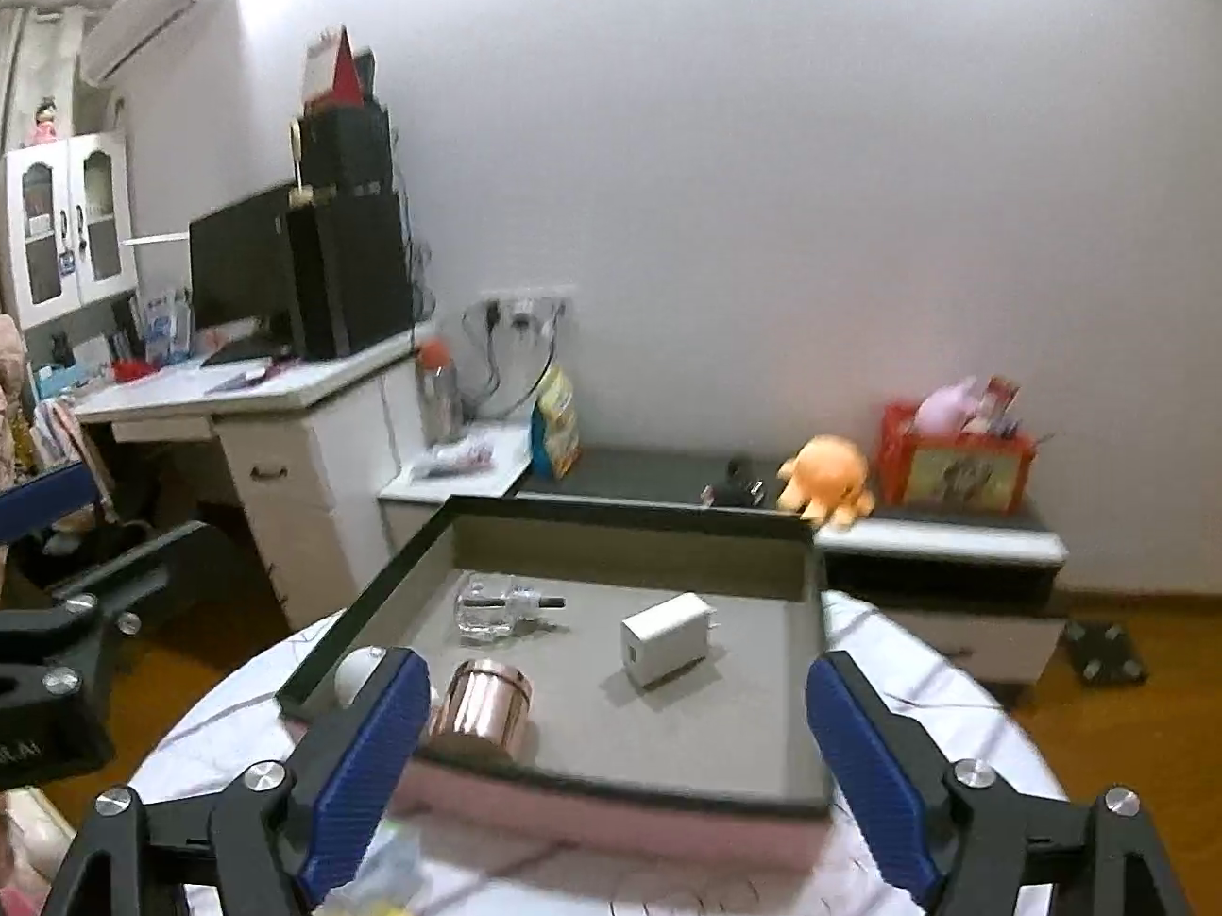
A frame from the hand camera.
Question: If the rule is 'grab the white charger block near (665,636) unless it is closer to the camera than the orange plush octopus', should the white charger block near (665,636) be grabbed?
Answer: no

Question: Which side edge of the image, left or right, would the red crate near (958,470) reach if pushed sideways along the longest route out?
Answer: left

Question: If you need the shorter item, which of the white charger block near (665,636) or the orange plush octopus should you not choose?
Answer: the orange plush octopus

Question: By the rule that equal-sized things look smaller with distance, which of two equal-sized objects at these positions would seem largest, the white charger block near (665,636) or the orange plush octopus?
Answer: the white charger block

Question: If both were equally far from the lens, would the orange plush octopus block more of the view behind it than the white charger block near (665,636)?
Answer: yes

